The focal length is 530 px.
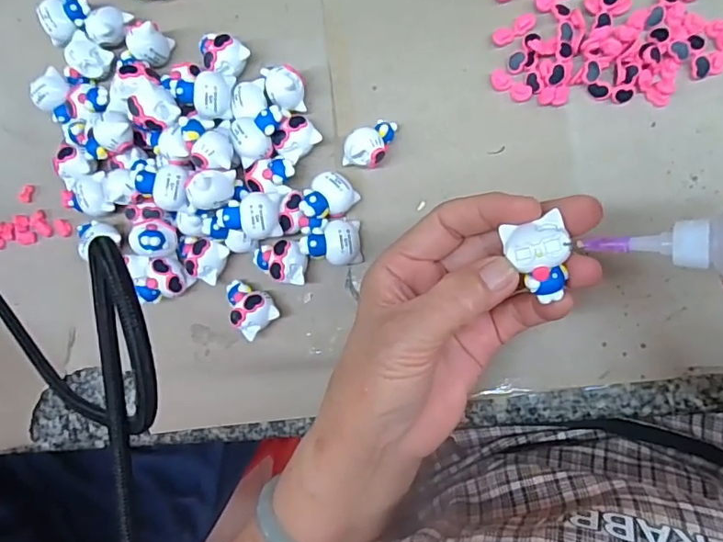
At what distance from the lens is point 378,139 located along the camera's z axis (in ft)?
0.95

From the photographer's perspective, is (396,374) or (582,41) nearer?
(396,374)

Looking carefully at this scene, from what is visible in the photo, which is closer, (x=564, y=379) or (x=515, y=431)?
(x=564, y=379)

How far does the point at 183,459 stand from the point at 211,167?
0.36 meters

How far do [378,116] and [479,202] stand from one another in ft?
0.38

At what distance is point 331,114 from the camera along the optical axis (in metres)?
0.31

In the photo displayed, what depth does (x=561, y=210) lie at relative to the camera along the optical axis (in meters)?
0.21

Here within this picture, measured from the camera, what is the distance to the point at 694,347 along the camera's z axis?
0.913 ft

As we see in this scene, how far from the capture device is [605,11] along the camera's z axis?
276 mm

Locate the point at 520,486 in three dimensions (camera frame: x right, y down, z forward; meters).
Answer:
(0.079, 0.107, 0.260)

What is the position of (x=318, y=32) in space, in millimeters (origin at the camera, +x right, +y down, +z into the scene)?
(-26, -144, 317)

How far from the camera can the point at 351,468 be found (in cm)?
23.8

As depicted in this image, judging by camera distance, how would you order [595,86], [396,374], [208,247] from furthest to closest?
[208,247] > [595,86] > [396,374]

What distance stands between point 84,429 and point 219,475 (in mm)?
223

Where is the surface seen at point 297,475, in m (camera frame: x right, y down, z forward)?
(-0.030, 0.096, 0.248)

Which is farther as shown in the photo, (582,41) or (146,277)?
(146,277)

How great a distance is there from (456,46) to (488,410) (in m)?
0.21

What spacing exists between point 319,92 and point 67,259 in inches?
7.74

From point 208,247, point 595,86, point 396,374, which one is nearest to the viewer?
point 396,374

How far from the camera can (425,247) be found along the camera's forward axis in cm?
23.7

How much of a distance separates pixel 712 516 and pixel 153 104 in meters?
0.33

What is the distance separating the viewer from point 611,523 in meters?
0.21

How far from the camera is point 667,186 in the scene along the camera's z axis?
0.915 ft
